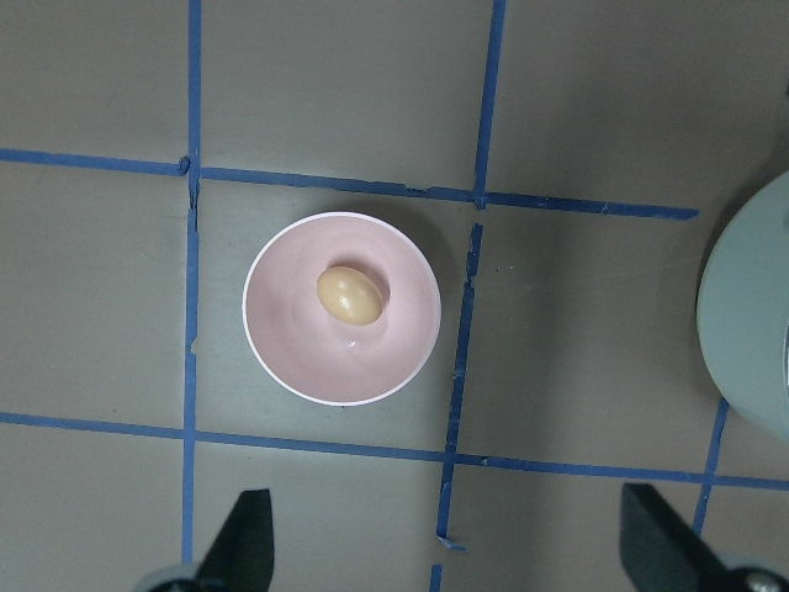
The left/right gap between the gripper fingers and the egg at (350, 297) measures 0.052 meters to the left.
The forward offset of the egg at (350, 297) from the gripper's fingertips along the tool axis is 0.301 meters.
